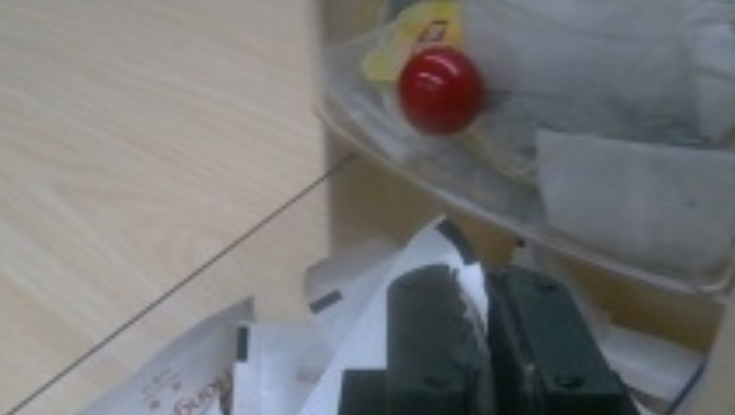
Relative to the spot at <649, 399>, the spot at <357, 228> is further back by 61mm.
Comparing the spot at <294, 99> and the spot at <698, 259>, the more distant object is the spot at <294, 99>.
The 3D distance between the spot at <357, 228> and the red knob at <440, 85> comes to 103mm.
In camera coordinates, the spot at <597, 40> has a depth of 138mm.
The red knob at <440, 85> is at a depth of 148mm.
